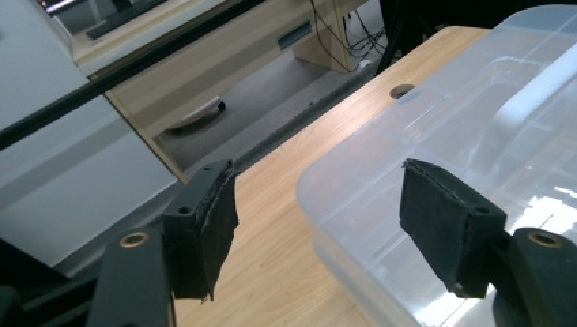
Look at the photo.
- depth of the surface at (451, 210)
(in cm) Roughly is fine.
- 8 cm.
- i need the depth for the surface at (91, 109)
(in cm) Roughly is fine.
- 116 cm.
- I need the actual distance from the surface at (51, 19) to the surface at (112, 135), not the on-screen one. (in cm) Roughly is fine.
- 62 cm.
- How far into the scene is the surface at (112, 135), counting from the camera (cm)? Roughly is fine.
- 124 cm.
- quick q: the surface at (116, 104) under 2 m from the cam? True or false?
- True.
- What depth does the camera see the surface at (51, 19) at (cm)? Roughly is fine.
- 132 cm.
